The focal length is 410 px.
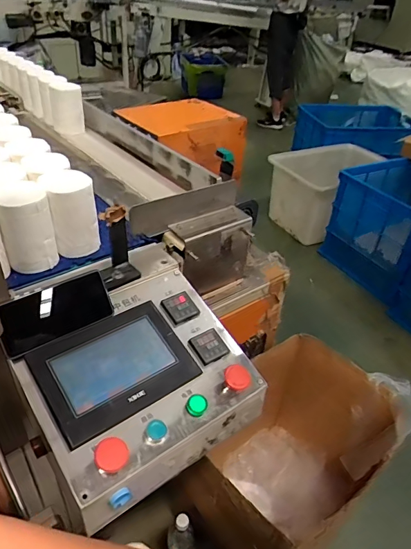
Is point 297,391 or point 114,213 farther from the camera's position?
point 297,391

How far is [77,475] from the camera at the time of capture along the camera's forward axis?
0.495 metres

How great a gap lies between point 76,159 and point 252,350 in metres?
0.704

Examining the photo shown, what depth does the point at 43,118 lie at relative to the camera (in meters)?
1.328

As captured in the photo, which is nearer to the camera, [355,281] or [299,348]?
[299,348]

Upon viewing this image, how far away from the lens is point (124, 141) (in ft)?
3.794

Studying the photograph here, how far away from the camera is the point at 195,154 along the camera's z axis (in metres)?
1.164

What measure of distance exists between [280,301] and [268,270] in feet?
0.351

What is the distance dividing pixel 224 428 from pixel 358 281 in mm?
1983

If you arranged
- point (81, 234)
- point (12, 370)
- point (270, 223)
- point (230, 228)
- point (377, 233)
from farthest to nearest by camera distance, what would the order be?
point (270, 223) → point (377, 233) → point (230, 228) → point (81, 234) → point (12, 370)

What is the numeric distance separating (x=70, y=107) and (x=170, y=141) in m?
0.328

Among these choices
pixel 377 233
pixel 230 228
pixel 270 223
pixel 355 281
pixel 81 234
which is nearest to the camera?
pixel 81 234

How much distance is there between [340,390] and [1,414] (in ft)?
3.003

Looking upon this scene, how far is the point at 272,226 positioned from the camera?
276.3cm

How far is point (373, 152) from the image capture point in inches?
103.07

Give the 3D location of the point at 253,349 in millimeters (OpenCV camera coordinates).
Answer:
(131, 205, 1123)

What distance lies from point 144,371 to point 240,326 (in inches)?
17.79

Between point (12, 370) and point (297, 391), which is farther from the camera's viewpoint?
point (297, 391)

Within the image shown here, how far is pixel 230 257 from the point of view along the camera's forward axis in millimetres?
884

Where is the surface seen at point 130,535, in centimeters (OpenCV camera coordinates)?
(-21.6, 74.8, 118.2)

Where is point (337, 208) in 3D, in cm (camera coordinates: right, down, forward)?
(73.1, -36.6, 228.3)

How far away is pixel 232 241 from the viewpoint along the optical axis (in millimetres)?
862

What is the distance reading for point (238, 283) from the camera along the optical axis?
0.958 metres
